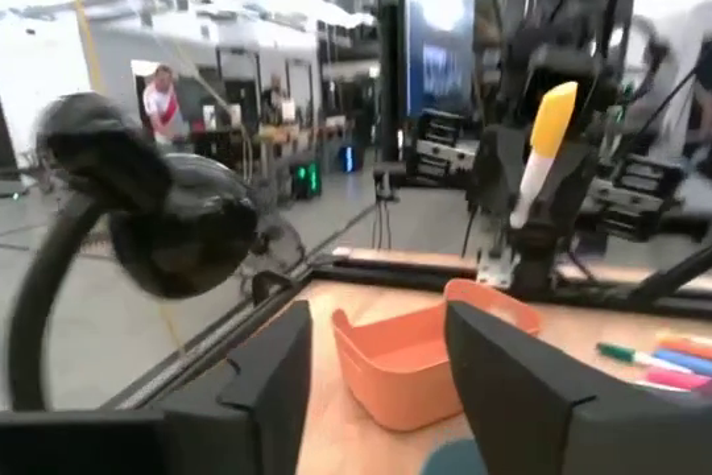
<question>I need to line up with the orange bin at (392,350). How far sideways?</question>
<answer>From here, 5.7 cm to the right.</answer>
